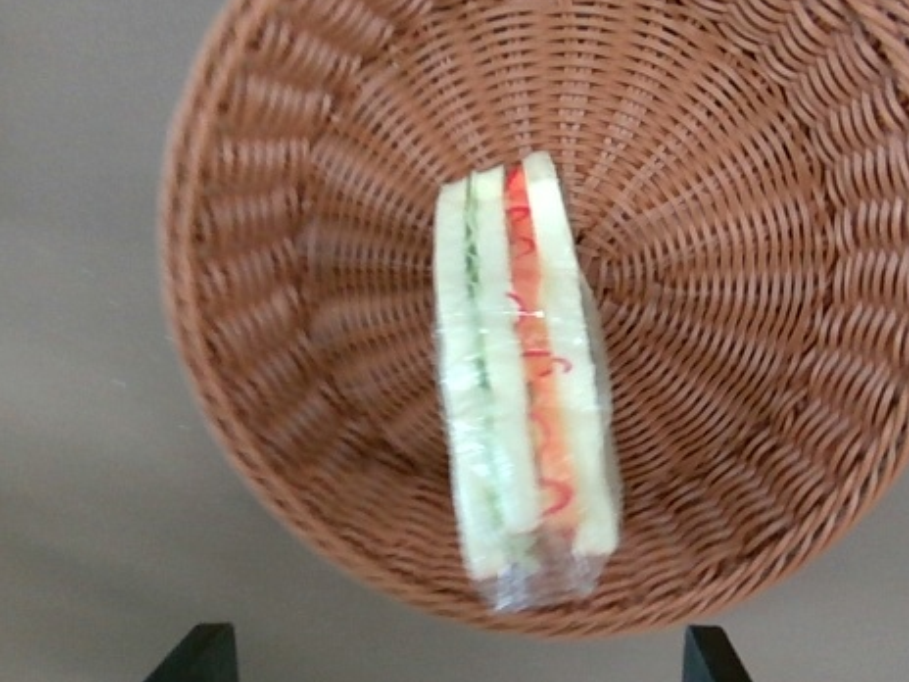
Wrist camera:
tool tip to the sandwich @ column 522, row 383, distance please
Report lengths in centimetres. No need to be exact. 10
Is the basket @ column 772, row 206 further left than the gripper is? no
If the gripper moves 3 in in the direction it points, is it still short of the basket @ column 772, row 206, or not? yes
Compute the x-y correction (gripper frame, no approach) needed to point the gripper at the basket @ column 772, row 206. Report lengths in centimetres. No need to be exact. right by 11, then up by 10
